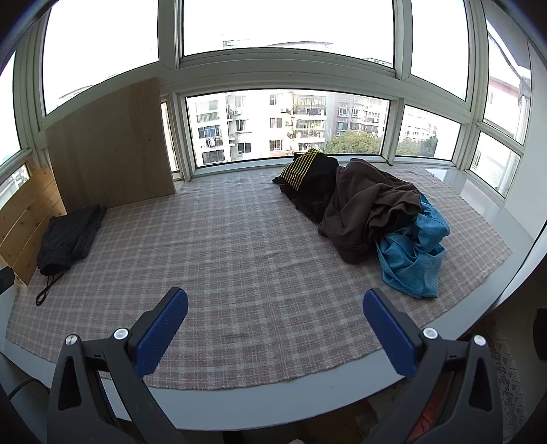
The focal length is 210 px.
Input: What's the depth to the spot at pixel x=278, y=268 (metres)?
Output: Close to 0.427 metres.
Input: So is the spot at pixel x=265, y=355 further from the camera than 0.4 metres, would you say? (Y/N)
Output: N
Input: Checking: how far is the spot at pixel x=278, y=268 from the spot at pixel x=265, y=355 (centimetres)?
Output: 18.2 centimetres
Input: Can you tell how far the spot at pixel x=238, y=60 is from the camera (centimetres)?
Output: Around 49.2 centimetres.
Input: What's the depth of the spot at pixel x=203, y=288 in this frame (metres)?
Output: Approximately 0.386 metres.
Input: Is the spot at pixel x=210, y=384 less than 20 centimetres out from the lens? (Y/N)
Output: N
